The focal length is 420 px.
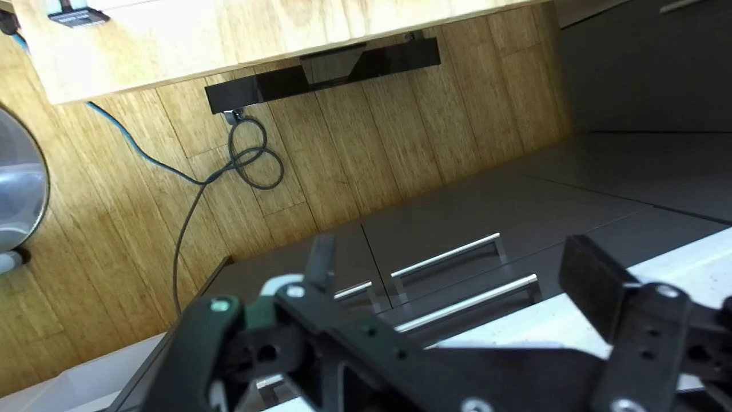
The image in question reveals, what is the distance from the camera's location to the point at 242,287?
38.12 inches

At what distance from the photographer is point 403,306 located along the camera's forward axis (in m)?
0.550

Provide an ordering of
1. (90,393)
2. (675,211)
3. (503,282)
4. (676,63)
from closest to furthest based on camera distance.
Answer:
(503,282), (675,211), (676,63), (90,393)

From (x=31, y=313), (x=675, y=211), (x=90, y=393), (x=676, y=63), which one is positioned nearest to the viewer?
(x=675, y=211)

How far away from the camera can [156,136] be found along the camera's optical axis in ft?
3.926

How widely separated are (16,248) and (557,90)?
65.47 inches

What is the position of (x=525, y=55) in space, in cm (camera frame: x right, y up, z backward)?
(47.3, 45.9, -126.8)

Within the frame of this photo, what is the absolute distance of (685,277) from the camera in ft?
1.323

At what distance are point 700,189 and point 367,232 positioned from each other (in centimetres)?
64.1

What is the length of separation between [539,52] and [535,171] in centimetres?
46.0

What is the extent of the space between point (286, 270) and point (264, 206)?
329mm

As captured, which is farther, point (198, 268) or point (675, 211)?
point (198, 268)

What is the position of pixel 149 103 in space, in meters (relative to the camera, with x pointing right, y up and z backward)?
(-0.617, 0.293, -1.180)

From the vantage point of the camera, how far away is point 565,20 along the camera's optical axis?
47.57 inches

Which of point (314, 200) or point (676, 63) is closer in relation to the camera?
point (676, 63)

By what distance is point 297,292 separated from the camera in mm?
116

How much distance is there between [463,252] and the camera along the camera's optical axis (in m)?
0.649

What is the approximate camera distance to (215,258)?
1.273m

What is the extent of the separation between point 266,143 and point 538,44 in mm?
868

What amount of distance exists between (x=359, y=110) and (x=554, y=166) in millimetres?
556

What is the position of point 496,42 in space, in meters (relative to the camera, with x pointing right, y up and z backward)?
(0.378, 0.492, -1.248)

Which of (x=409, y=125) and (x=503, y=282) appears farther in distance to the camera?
(x=409, y=125)

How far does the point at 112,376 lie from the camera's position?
1.164 meters
